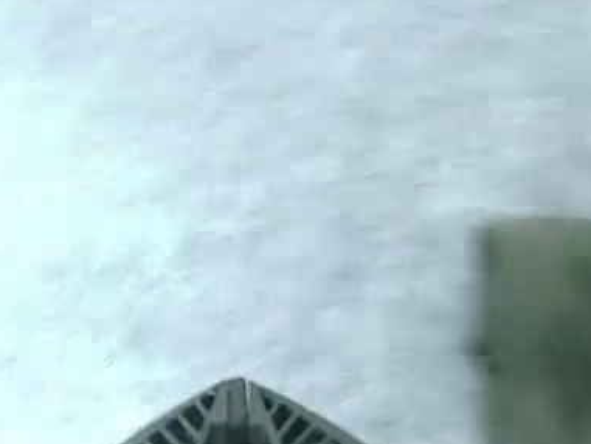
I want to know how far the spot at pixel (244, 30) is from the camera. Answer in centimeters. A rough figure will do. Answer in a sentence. Relative to the camera, the spot at pixel (244, 30) sits at a depth of 35 centimeters.
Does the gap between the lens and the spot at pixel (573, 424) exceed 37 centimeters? No.
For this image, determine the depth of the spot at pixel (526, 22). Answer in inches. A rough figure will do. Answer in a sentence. The spot at pixel (526, 22) appears at a camera distance of 13 inches.
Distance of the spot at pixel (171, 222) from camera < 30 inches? Yes.
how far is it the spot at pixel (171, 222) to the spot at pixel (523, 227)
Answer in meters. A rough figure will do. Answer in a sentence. The distance of the spot at pixel (171, 222) from the spot at pixel (523, 227) is about 0.15 meters.
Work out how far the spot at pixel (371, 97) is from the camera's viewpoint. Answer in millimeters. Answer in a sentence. The z-distance from the camera to the spot at pixel (371, 97) is 327 millimeters.
